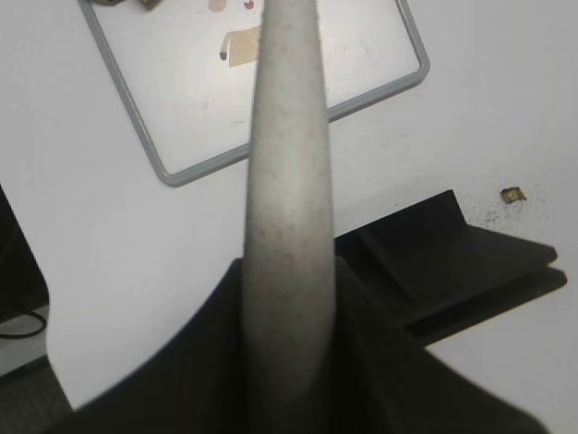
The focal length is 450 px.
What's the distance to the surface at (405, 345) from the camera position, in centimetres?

approximately 7.8 centimetres

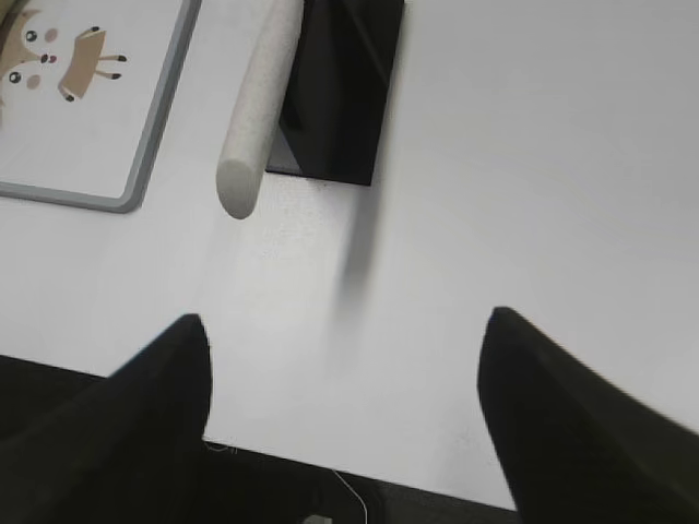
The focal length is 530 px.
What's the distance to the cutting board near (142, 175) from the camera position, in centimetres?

approximately 39.3 centimetres

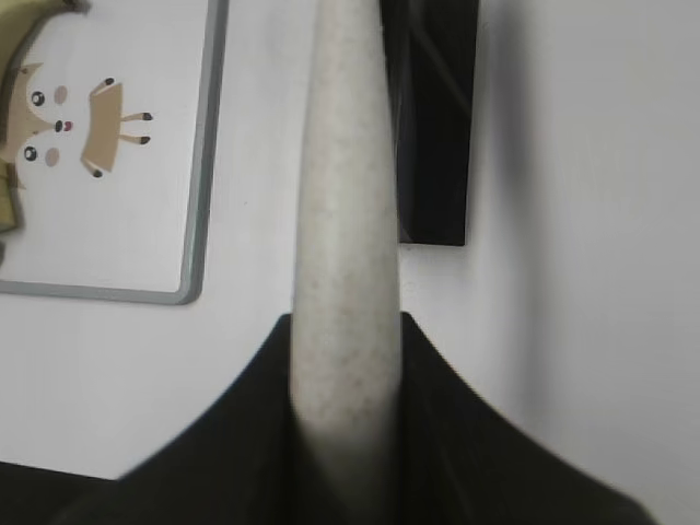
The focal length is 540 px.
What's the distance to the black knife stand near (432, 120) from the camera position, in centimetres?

approximately 32.2 centimetres

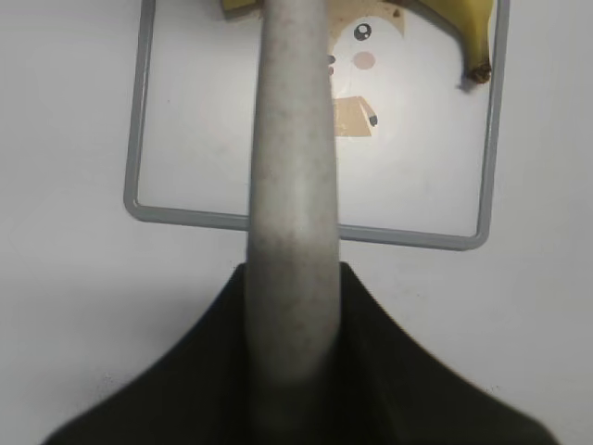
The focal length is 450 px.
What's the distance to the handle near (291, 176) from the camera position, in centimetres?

approximately 8.9 centimetres

